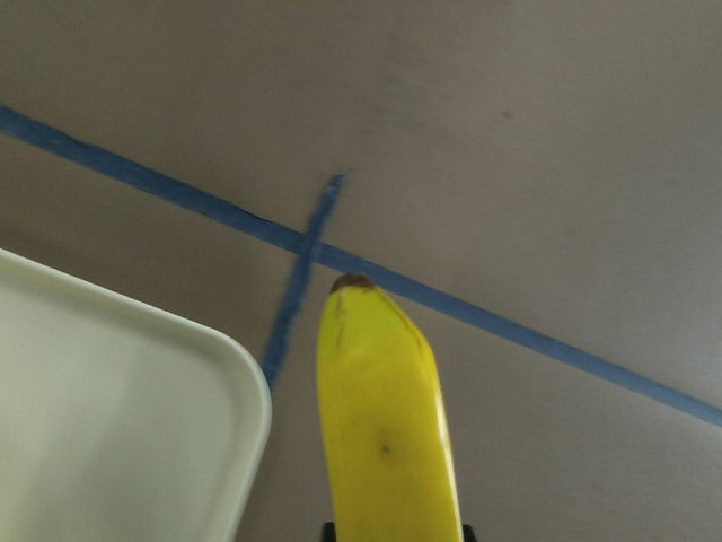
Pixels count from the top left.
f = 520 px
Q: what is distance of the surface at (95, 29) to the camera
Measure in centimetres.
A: Somewhere near 21.8 centimetres.
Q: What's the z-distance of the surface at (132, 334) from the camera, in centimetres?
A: The camera is 20.9 centimetres from the surface at (132, 334).
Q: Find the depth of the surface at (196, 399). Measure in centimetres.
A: The depth is 21.5 centimetres.
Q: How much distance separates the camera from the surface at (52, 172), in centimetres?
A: 20.8 centimetres, roughly.
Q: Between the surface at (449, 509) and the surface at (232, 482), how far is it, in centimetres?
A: roughly 12.2 centimetres
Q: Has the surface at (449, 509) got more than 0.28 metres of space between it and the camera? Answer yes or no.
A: No
